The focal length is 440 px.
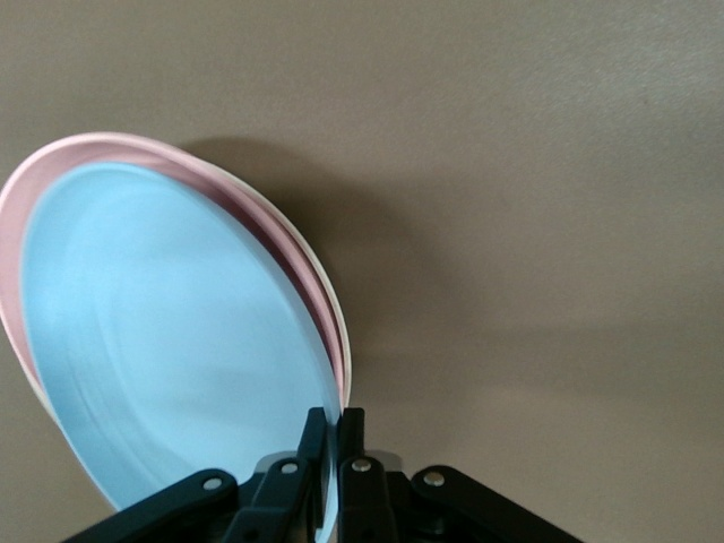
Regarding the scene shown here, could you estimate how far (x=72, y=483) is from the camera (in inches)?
12.24

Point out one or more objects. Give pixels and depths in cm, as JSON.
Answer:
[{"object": "pale pink plate", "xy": [283, 242], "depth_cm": 16.4}, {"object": "pale blue plate", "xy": [170, 339], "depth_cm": 19.8}]

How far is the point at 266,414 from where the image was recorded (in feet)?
0.627

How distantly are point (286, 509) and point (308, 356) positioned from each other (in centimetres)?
7.9

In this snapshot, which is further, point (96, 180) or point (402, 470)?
point (402, 470)

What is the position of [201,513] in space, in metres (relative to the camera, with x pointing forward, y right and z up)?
(0.101, -0.038, -0.056)

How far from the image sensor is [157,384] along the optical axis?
0.209m

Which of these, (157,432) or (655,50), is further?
(157,432)

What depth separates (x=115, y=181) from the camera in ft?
0.544

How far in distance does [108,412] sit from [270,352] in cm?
10.3

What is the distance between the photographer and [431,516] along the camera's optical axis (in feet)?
0.339

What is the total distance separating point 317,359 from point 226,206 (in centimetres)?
6.6

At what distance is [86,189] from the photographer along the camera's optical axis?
170 millimetres

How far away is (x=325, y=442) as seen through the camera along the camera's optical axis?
0.140 m

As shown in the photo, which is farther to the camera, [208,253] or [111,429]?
[111,429]

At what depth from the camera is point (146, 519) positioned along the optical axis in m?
0.096

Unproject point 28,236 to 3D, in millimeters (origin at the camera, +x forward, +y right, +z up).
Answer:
(184, -143, 15)

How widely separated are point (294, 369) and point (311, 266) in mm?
43
